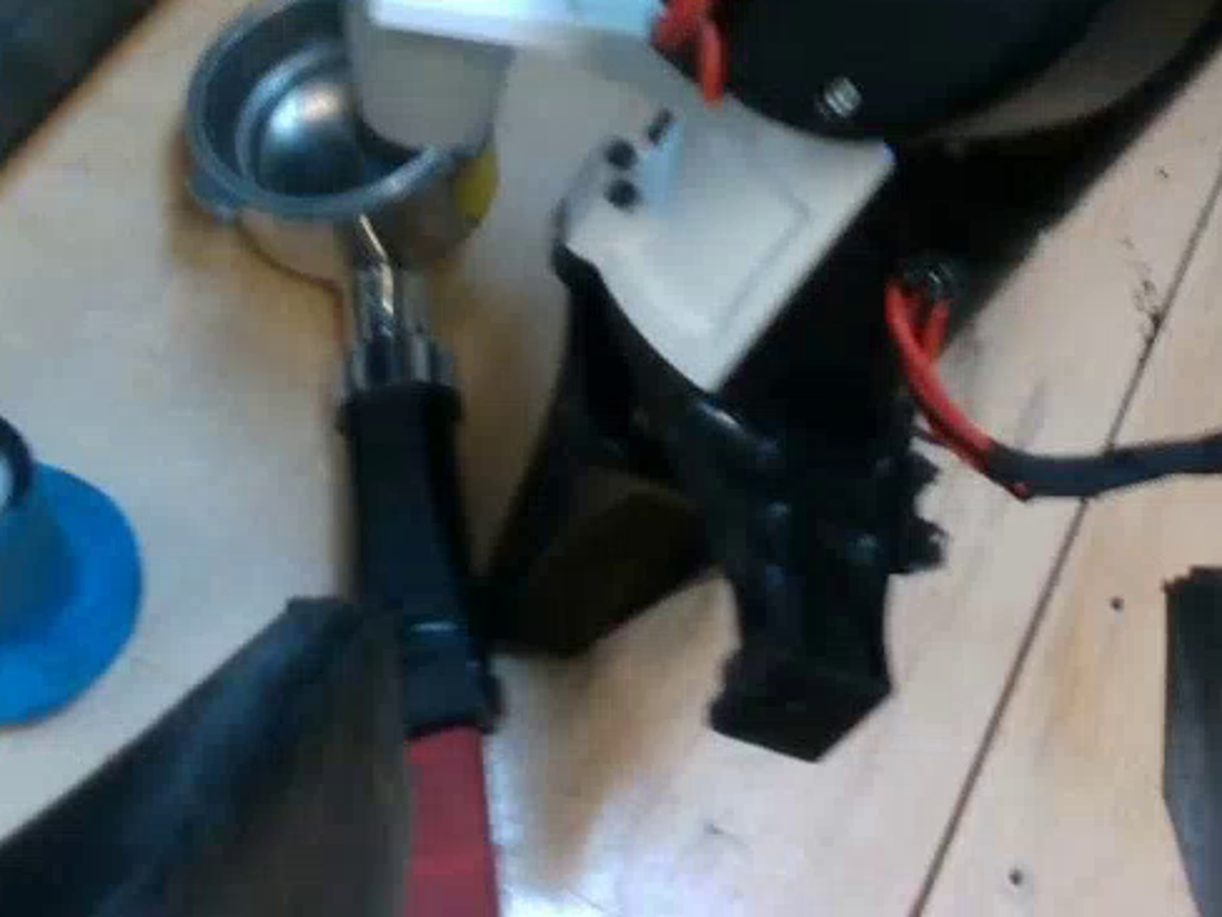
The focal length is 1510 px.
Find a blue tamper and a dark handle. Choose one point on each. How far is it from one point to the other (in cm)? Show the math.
Blue tamper: pixel (31, 554), depth ≈ 25.1 cm
Dark handle: pixel (414, 575), depth ≈ 29.2 cm
Difference in the image plane ≈ 5.4 cm
Depth difference = 29.2 − 25.1 = 4.1 cm
Distance = √(difference in the image plane² + depth difference²) = √(5.4² + 4.1²) = 6.8 cm
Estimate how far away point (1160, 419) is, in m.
0.388
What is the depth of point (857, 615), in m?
0.221
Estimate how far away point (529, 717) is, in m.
0.312
